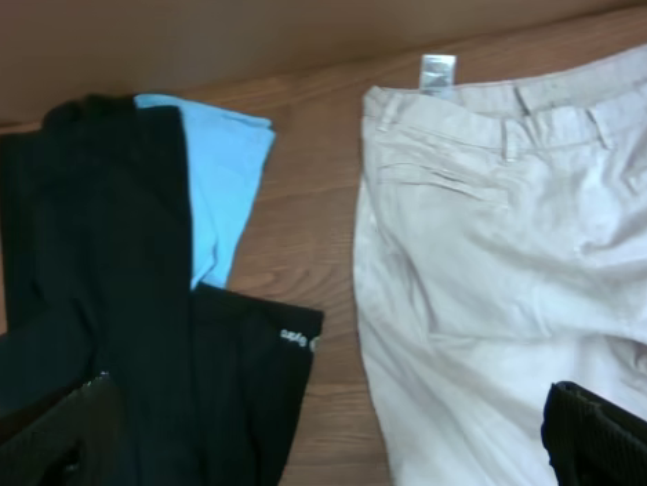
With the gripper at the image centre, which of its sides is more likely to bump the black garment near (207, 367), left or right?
left
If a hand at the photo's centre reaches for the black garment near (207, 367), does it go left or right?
left
